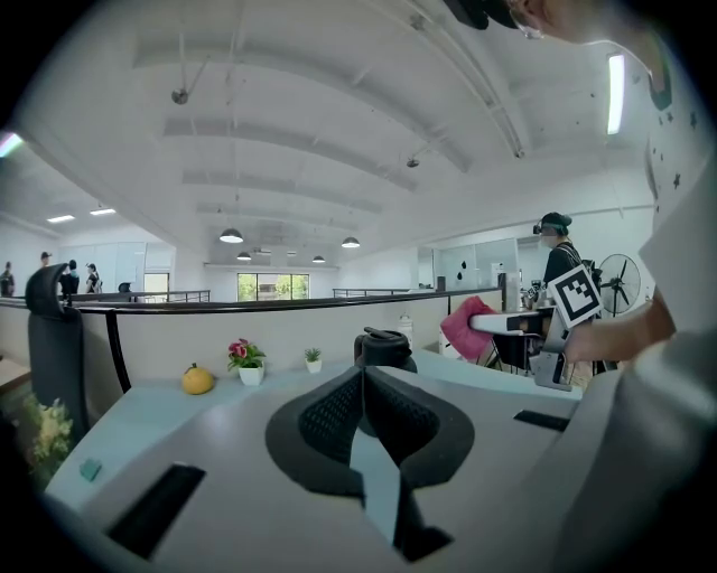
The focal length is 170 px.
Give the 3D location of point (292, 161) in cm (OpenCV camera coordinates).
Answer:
(-137.9, -253.8, 295.3)

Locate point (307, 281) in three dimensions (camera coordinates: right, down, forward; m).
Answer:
(-1.798, -0.066, 5.744)

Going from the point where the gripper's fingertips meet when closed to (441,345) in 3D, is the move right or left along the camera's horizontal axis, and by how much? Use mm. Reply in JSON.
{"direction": "right", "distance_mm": 437}

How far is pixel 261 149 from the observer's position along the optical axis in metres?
2.439

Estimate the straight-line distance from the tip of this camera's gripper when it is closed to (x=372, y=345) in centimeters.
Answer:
21.3

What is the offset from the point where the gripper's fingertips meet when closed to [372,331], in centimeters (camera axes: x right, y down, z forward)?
(2.1, 5.3, 25.1)

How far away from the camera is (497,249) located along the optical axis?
3856 millimetres

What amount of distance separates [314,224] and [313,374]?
17.203 ft

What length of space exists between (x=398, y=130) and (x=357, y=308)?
125.98 inches

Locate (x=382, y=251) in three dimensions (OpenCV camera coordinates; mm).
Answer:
(769, -1065, 5513)

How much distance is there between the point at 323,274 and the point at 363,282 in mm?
1464

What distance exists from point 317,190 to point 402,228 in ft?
8.582

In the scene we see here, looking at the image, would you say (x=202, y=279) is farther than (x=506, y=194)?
Yes

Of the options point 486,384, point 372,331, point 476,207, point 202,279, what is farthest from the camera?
point 202,279

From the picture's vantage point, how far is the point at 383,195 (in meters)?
4.441

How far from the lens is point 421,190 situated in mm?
4098

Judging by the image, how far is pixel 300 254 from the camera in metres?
5.876

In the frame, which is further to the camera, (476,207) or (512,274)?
(512,274)

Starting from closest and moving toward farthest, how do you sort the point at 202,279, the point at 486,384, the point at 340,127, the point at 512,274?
1. the point at 486,384
2. the point at 340,127
3. the point at 512,274
4. the point at 202,279

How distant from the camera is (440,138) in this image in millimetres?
2212

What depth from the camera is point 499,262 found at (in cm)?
384.3

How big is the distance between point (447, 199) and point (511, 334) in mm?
4367

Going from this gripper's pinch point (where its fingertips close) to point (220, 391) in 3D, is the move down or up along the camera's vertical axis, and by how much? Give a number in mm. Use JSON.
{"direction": "down", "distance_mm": 281}

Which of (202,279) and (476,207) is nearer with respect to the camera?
(476,207)

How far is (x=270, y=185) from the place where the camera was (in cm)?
345.0

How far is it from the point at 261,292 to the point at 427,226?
17.766 ft

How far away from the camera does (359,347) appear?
412 millimetres
